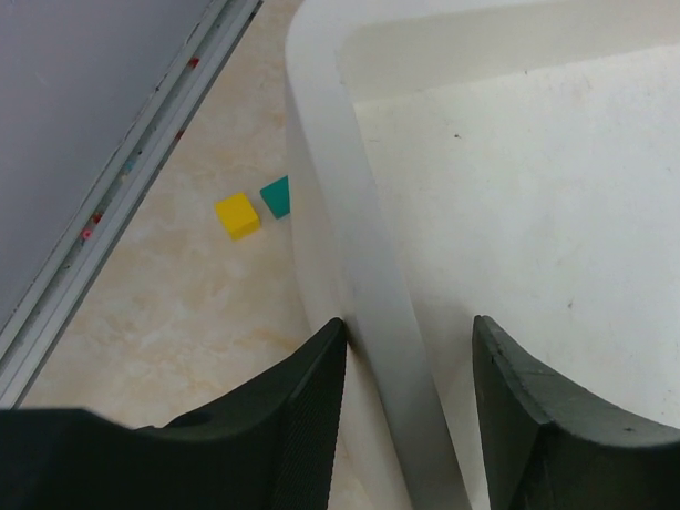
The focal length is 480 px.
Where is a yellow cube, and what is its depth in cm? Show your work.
Position in the image: (237, 213)
Edge pixels: (229, 198), (247, 234)
Apparent size = √((247 - 229)² + (234 - 198)²) = 40 px
True size ≈ 3.1 cm
Distance = focal length · true size / apparent size = 480 · 3.1 / 40 = 37.2 cm
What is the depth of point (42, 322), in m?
0.37
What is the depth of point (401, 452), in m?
0.12
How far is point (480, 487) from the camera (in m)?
0.15
